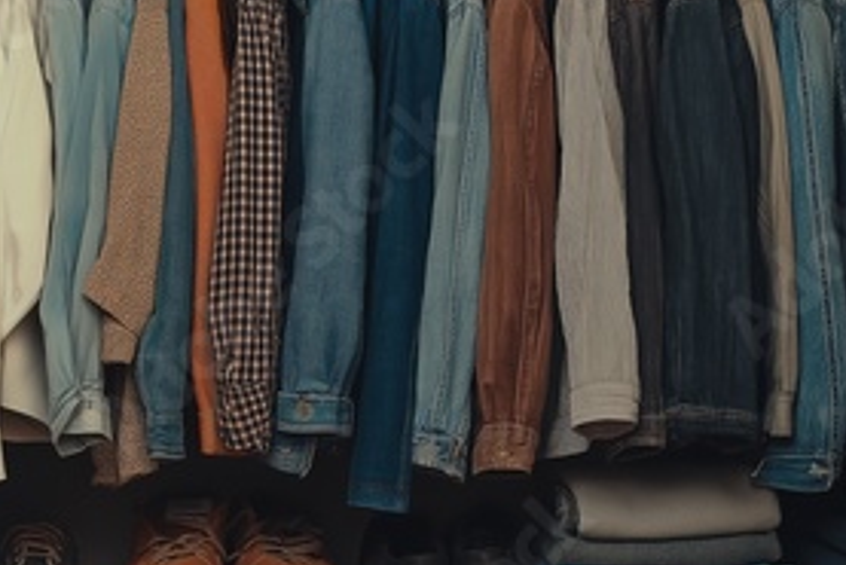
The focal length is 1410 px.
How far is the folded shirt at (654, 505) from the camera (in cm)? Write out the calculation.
Opposite edges: (555, 501), (778, 499)
Physical size ≈ 26.2 cm
Size in the image = sqrt((778 - 555)^2 + (501 - 499)^2) = 223 px
Depth = focal length * physical size / size in the image = 1410 * 26.2 / 223 = 165.7 cm
